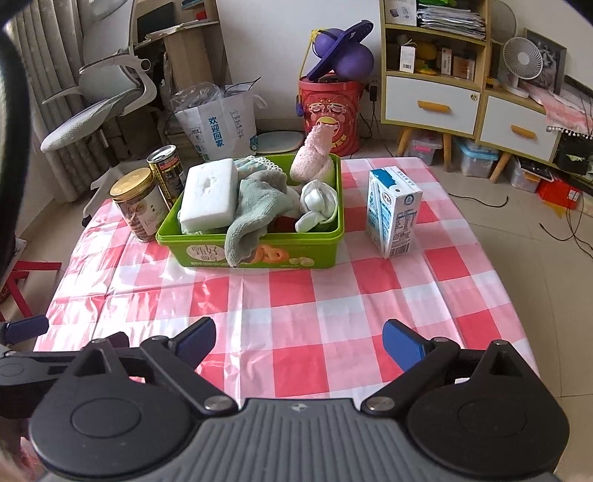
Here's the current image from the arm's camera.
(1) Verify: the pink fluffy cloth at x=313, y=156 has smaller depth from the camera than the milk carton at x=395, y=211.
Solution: No.
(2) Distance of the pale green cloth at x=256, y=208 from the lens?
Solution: Approx. 31.7 cm.
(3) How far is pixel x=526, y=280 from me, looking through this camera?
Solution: Approx. 64.5 cm.
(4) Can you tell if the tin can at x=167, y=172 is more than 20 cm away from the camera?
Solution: Yes.
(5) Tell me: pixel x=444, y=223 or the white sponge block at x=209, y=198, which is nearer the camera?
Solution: The white sponge block at x=209, y=198.
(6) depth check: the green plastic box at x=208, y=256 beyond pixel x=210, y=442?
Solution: Yes.
